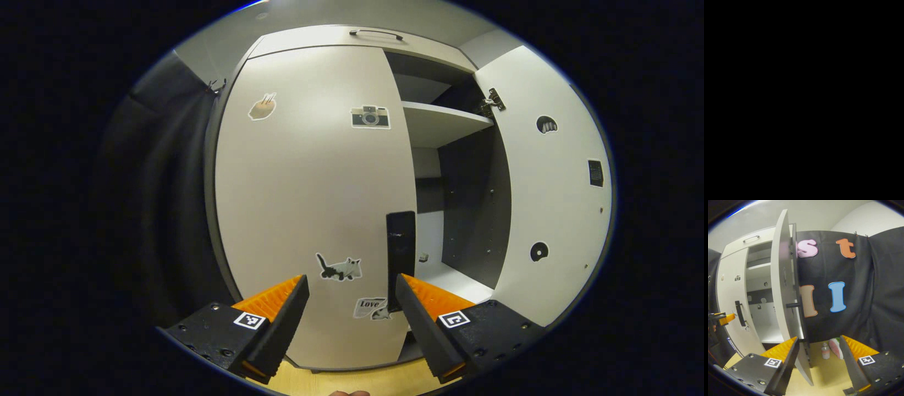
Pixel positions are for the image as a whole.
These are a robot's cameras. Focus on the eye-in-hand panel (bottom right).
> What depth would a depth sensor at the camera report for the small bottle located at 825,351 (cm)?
50.2
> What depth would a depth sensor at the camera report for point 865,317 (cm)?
71.3
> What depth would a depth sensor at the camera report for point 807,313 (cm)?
72.7
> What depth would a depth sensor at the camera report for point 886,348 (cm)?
42.3
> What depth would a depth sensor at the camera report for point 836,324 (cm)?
74.2
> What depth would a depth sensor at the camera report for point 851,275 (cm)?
68.9
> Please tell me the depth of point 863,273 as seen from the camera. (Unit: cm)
65.3
